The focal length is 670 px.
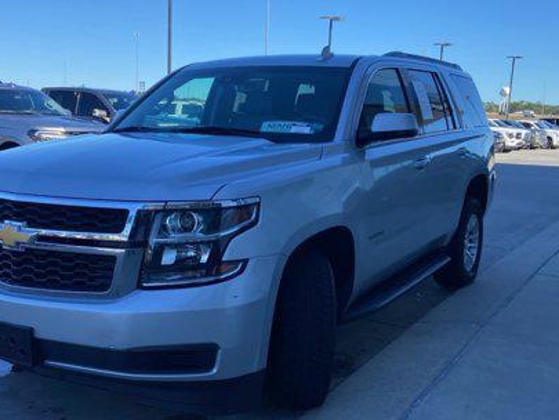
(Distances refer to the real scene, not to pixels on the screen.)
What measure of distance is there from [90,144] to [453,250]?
337 cm

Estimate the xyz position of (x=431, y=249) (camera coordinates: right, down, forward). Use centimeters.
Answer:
(116, 30, 522)

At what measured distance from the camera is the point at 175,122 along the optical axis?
429cm

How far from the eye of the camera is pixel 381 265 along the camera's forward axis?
4144 mm

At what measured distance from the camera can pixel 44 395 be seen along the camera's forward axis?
362 centimetres

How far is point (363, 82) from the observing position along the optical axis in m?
4.09

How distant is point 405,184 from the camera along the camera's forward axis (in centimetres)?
434

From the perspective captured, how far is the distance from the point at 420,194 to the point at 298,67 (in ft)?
3.94

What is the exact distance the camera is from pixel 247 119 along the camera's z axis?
160 inches

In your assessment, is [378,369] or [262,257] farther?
[378,369]

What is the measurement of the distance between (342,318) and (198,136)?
1.31 m

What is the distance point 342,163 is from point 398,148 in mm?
816

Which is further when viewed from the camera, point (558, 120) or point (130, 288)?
point (558, 120)

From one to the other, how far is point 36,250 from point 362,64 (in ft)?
7.77

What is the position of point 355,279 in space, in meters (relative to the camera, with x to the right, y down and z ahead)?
(0.42, 0.39, 3.74)

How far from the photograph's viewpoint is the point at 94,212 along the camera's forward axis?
275 cm

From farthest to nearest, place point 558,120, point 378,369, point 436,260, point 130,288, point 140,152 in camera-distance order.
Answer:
point 558,120 > point 436,260 > point 378,369 > point 140,152 > point 130,288

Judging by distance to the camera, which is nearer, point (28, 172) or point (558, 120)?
point (28, 172)

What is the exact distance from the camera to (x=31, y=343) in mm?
2809

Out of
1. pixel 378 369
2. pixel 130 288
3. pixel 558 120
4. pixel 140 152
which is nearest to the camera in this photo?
pixel 130 288

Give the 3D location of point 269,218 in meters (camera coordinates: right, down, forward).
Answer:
(-0.04, 0.04, 2.93)

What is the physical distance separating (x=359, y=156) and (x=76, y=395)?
6.71 ft

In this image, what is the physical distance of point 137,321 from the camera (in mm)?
2660
